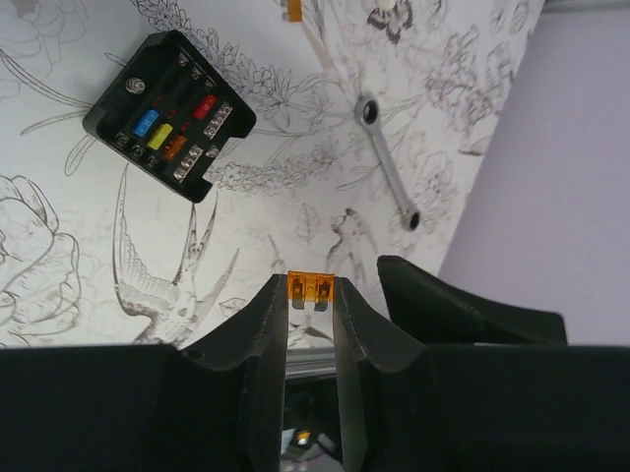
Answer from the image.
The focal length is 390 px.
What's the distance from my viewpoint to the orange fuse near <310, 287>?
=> Its depth is about 149 millimeters.
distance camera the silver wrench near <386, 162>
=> The silver wrench near <386, 162> sits about 486 millimeters away.
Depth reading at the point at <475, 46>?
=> That's 562 millimeters.
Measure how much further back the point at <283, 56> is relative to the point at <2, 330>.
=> Depth difference is 86 millimeters.
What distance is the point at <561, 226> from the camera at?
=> Estimated at 653 millimeters.
